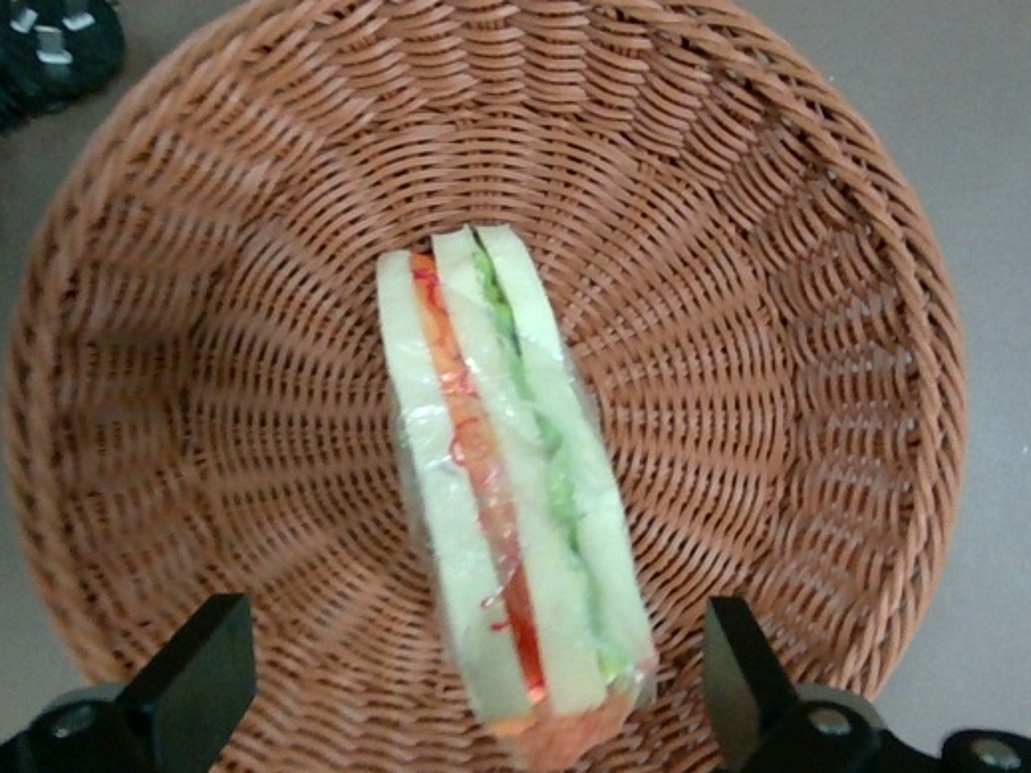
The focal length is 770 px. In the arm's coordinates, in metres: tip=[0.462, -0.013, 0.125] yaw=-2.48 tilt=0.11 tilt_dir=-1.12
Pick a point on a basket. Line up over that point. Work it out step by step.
Basket: at (797, 279)
Where the gripper would land: (487, 592)
Gap right in the picture ~ 0.103 m
Gap up in the picture ~ 0.075 m
Picture right, in the arm's axes = (cos(yaw), sin(yaw)) = (cos(-2.48), sin(-2.48)) = (-0.789, -0.614)
Picture up, in the arm's axes = (-sin(yaw), cos(yaw)) = (0.614, -0.789)
Move = gap right * picture right + gap up * picture up = 0.103 * (-0.789, -0.614) + 0.075 * (0.614, -0.789) = (-0.035, -0.122) m
New position = tip + move = (0.462, -0.013) + (-0.035, -0.122) = (0.427, -0.135) m
Length of the move = sqrt((-0.035)**2 + (-0.122)**2) = 0.127 m
Lined up before moving (within 0.02 m)? 0.127 >= 0.02, so no
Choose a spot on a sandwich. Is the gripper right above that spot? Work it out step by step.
Sandwich: at (507, 493)
Where the gripper would land: (487, 592)
Gap right in the picture ~ 0.005 m
Gap up in the picture ~ 0.019 m
Picture right, in the arm's axes = (cos(yaw), sin(yaw)) = (cos(-2.48), sin(-2.48)) = (-0.789, -0.614)
Picture up, in the arm's axes = (-sin(yaw), cos(yaw)) = (0.614, -0.789)
Move = gap right * picture right + gap up * picture up = 0.005 * (-0.789, -0.614) + 0.019 * (0.614, -0.789) = (0.008, -0.018) m
New position = tip + move = (0.462, -0.013) + (0.008, -0.018) = (0.470, -0.031) m
Length of the move = sqrt(0.008**2 + (-0.018)**2) = 0.01970 m
Lined up (within 0.02 m)? 0.01970 < 0.02, so yes
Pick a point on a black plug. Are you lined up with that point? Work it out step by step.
Black plug: at (56, 30)
Where the gripper would land: (487, 592)
Gap right in the picture ~ -0.140 m
Gap up in the picture ~ 0.156 m
Picture right, in the arm's axes = (cos(yaw), sin(yaw)) = (cos(-2.48), sin(-2.48)) = (-0.789, -0.614)
Picture up, in the arm's axes = (-sin(yaw), cos(yaw)) = (0.614, -0.789)
Move = gap right * picture right + gap up * picture up = -0.140 * (-0.789, -0.614) + 0.156 * (0.614, -0.789) = (0.206, -0.037) m
New position = tip + move = (0.462, -0.013) + (0.206, -0.037) = (0.668, -0.050) m
Length of the move = sqrt(0.206**2 + (-0.037)**2) = 0.209 m
Lined up (within 0.02 m)? 0.209 >= 0.02, so no
